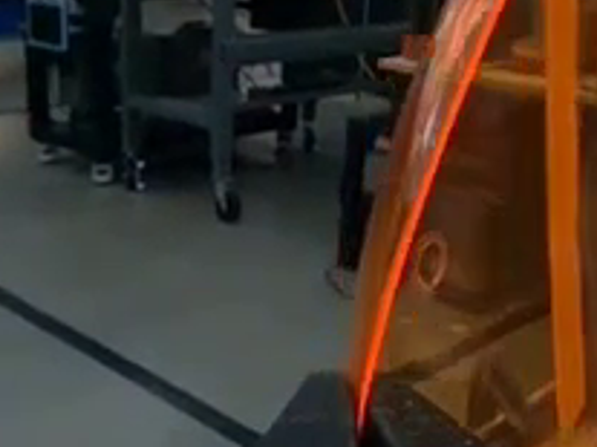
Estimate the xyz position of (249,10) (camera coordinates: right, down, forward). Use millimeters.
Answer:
(-214, -919, 4076)

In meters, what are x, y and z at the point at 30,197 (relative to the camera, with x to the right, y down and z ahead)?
(-1.128, -0.107, 3.910)

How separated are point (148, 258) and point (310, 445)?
3.289 metres

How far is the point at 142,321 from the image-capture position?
2820 millimetres

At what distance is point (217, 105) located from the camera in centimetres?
375.7

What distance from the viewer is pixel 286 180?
14.225ft

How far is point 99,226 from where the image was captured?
360.4cm

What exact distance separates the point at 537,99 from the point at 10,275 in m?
3.128

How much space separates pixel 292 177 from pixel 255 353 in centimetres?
183.5

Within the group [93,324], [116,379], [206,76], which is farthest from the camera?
[206,76]

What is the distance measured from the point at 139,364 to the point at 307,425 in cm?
252.6

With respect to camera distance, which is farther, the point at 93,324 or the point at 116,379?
the point at 93,324

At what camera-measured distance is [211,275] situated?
320.8 centimetres

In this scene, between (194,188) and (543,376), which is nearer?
(543,376)

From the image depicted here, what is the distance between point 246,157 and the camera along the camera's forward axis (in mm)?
4667

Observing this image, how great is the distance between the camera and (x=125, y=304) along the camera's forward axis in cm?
293.0

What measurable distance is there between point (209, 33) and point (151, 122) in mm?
501

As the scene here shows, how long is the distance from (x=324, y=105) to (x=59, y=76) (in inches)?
52.79

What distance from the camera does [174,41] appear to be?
392.3 cm

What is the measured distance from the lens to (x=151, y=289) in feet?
9.982

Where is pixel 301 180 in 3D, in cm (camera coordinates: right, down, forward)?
(1.1, -19.7, 434.7)

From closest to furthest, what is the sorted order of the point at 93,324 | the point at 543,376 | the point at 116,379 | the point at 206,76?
the point at 543,376 < the point at 116,379 < the point at 93,324 < the point at 206,76
